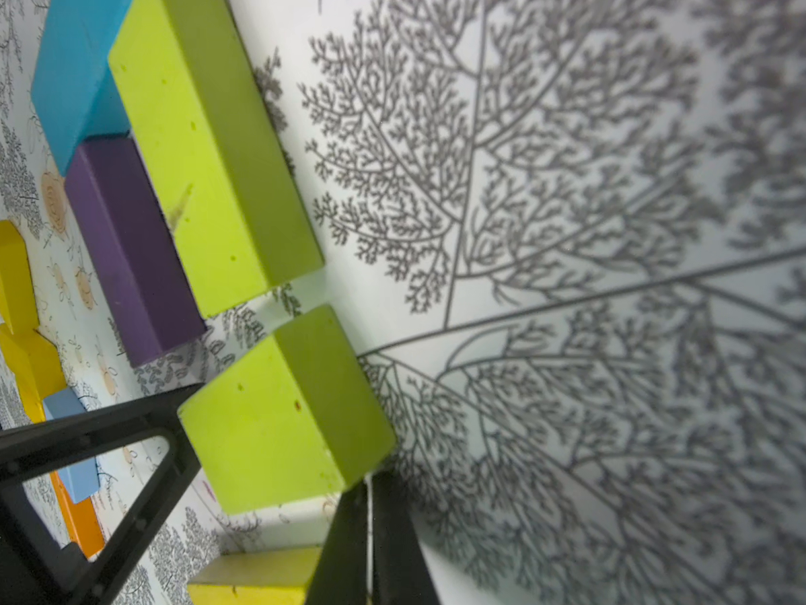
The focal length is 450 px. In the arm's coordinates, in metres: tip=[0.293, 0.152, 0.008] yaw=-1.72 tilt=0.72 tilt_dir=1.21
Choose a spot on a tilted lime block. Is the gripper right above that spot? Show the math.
Tilted lime block: at (286, 415)
Where the gripper would land: (378, 487)
Gap right in the picture ~ -0.009 m
Gap up in the picture ~ 0.022 m
Picture right, in the arm's axes = (cos(yaw), sin(yaw)) = (cos(-1.72), sin(-1.72)) = (-0.149, -0.989)
Picture up, in the arm's axes = (-sin(yaw), cos(yaw)) = (0.989, -0.149)
Move = gap right * picture right + gap up * picture up = -0.009 * (-0.149, -0.989) + 0.022 * (0.989, -0.149) = (0.023, 0.006) m
Goal = tip + move = (0.293, 0.152) + (0.023, 0.006) = (0.316, 0.158) m
Distance to move = sqrt(0.023**2 + 0.006**2) = 0.024 m
Lined up (within 0.02 m)? 0.024 >= 0.02, so no
